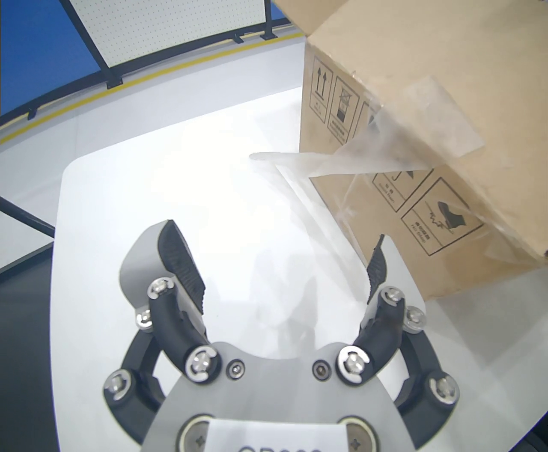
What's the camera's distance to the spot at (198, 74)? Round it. around 165 centimeters
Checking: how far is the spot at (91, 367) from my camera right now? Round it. around 20 centimeters
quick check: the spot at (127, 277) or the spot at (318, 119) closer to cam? the spot at (127, 277)
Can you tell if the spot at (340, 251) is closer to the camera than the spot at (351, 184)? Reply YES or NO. NO
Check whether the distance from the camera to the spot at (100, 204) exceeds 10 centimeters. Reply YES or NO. YES
